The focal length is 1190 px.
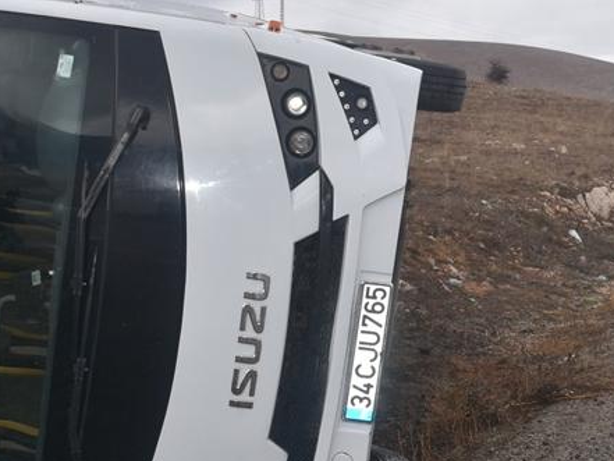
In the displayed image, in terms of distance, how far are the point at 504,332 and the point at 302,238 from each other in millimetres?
6305

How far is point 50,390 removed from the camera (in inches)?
149

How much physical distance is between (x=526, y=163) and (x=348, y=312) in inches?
627

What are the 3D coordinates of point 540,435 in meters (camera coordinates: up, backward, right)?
(-1.05, -6.09, 1.20)

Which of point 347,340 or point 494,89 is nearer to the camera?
point 347,340

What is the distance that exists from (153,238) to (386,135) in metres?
0.94

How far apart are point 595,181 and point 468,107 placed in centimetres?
1200

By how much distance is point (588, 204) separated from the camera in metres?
17.6

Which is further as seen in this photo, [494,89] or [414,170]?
[494,89]

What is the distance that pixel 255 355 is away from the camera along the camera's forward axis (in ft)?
12.5

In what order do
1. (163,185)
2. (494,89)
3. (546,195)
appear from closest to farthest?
(163,185)
(546,195)
(494,89)

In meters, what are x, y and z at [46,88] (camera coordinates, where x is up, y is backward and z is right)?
(0.46, -3.84, -0.83)

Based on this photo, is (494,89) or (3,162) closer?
(3,162)

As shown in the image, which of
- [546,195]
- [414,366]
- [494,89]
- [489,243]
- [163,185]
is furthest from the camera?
[494,89]

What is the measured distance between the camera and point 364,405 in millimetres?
4086

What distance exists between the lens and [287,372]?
3899mm

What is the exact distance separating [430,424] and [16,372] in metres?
2.95

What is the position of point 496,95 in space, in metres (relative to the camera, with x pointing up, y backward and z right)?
(4.16, -36.42, 5.84)

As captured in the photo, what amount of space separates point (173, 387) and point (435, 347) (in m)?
5.24

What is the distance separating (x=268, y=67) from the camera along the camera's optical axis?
3.97 m

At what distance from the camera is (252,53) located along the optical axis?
3956mm

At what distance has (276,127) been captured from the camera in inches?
154

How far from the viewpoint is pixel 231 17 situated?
4.43 meters
